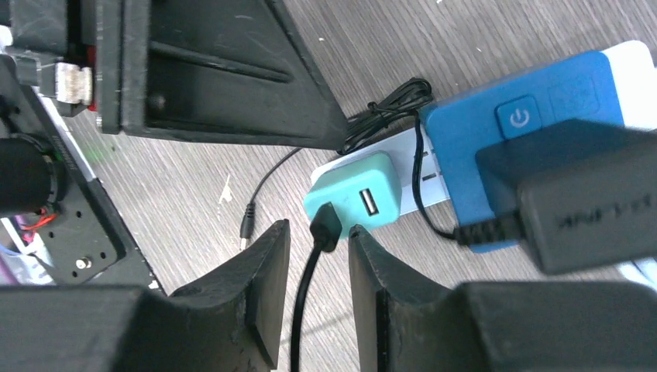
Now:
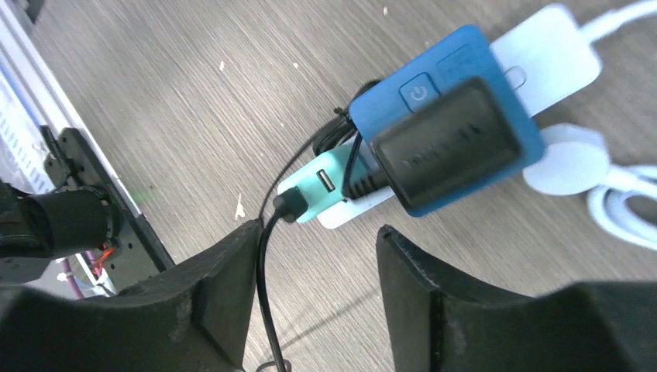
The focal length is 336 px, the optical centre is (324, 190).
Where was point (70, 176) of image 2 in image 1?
[1, 117]
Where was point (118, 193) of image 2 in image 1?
[66, 149]
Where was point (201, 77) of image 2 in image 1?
hidden
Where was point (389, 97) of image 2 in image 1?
[480, 114]
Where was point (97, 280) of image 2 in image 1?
[26, 248]
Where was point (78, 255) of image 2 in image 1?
[5, 218]
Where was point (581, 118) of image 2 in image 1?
hidden
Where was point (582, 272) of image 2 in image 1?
hidden
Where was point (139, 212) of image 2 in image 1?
[93, 176]
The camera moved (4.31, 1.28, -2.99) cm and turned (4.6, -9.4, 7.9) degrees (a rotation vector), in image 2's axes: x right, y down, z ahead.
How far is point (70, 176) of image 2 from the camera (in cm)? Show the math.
Match in image 1: (1, 117)
Lens distortion: small
Corrected for the turn = (1, 117) rotated by (-4.6, 9.4, -7.9) degrees = (91, 188)
Disparity in x = 91 − 70 = 21 px
Pixels from centre = 91 − 324 = -233 px
Depth = (focal length × move right − pixels from centre × move ahead) ÷ disparity = (336 × 4.31 − (-233) × (-2.99)) ÷ 21 = (1448.16 − 696.67) ÷ 21 = 751.49 ÷ 21 = 35.8 cm
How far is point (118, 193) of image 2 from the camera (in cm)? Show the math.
Match in image 1: (66, 149)
Lens distortion: small
Corrected for the turn = (66, 149) rotated by (-4.6, 9.4, -7.9) degrees = (144, 207)
Disparity in x = 144 − 118 = 26 px
Pixels from centre = 144 − 324 = -180 px
Depth = (focal length × move right − pixels from centre × move ahead) ÷ disparity = (336 × 4.31 − (-180) × (-2.99)) ÷ 26 = (1448.16 − 538.2) ÷ 26 = 909.96 ÷ 26 = 35.0 cm
